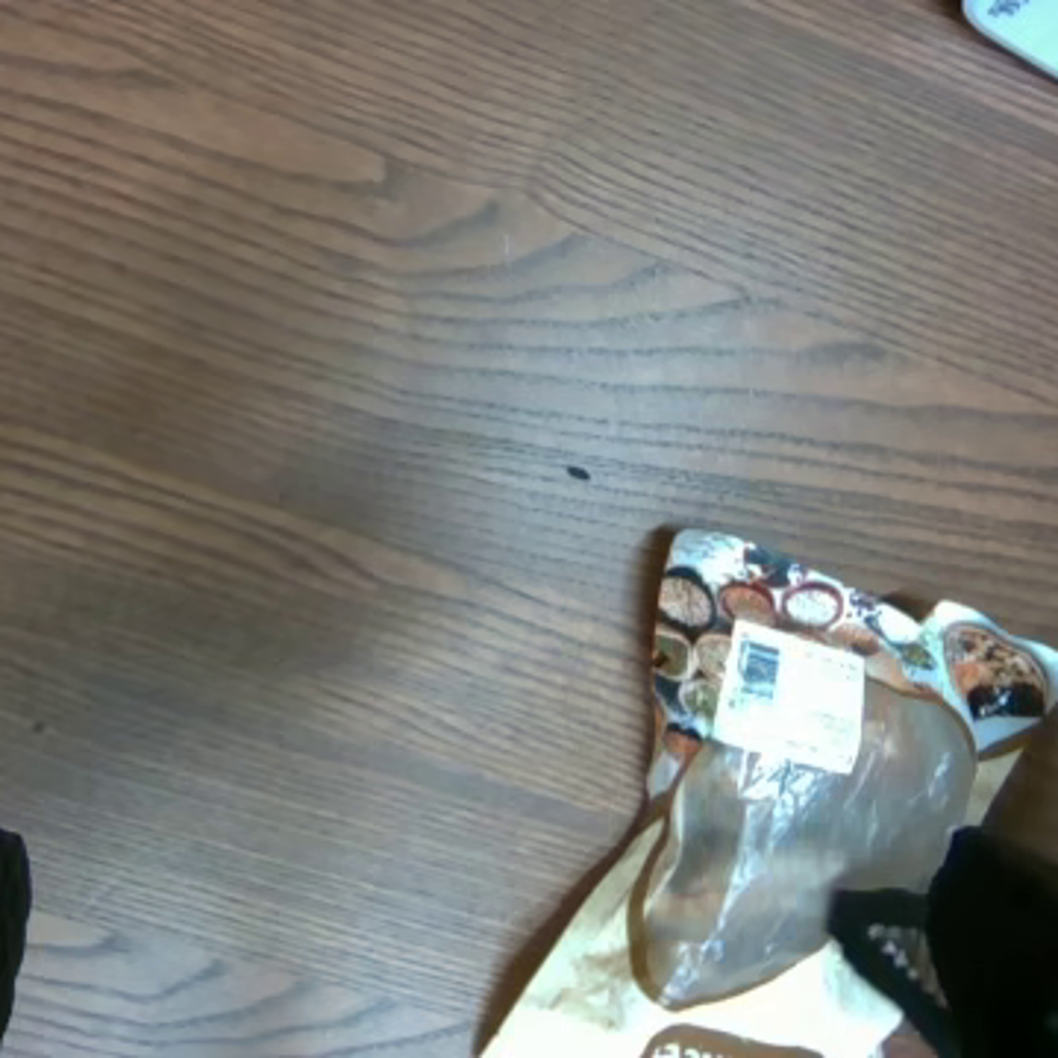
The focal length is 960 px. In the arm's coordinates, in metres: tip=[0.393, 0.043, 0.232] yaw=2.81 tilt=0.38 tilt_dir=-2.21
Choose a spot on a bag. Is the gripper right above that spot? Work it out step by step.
Bag: pixel (792, 794)
Spot straight below the gripper: (388, 562)
Gap right in the image ≈ 0.146 m
Gap up in the image ≈ -0.085 m
Image right, in the arm's axes = (cos(yaw), sin(yaw)) = (cos(2.81), sin(2.81)) = (-0.946, 0.326)
Image up, in the arm's axes = (-sin(yaw), cos(yaw)) = (-0.326, -0.946)
Move = gap right * image right + gap up * image up = 0.146 * (-0.946, 0.326) + (-0.085) * (-0.326, -0.946) = (-0.110, 0.128) m
Goal = tip + move = (0.393, 0.043) + (-0.110, 0.128) = (0.283, 0.171) m
Distance to move = sqrt((-0.110)^2 + 0.128^2) = 0.169 m
Lined up (within 0.02 m)? 0.169 >= 0.02, so no
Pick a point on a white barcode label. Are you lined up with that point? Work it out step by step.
White barcode label: pixel (794, 683)
Spot straight below the gripper: (388, 562)
Gap right in the image ≈ 0.147 m
Gap up in the image ≈ -0.045 m
Image right, in the arm's axes = (cos(yaw), sin(yaw)) = (cos(2.81), sin(2.81)) = (-0.946, 0.326)
Image up, in the arm's axes = (-sin(yaw), cos(yaw)) = (-0.326, -0.946)
Move = gap right * image right + gap up * image up = 0.147 * (-0.946, 0.326) + (-0.045) * (-0.326, -0.946) = (-0.124, 0.090) m
Goal = tip + move = (0.393, 0.043) + (-0.124, 0.090) = (0.269, 0.133) m
Distance to move = sqrt((-0.124)^2 + 0.090^2) = 0.153 m
Lined up (within 0.02 m)? 0.153 >= 0.02, so no
